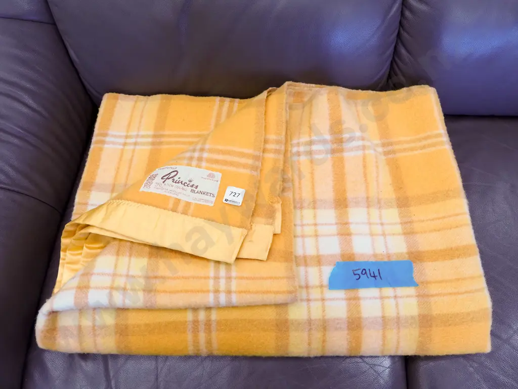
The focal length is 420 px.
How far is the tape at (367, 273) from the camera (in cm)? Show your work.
Edge pixels: (329, 276), (413, 274)
True span ≈ 14.2 cm
Apparent span = √((413 − 329)² + (276 − 274)²) = 84 px
Distance from the camera = focal length × true span ÷ apparent span = 420 × 14.2 ÷ 84 = 71.0 cm
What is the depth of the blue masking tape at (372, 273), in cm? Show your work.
Edge pixels: (329, 276), (413, 274)
True span ≈ 14.2 cm
Apparent span = √((413 − 329)² + (276 − 274)²) = 84 px
Distance from the camera = focal length × true span ÷ apparent span = 420 × 14.2 ÷ 84 = 71.0 cm
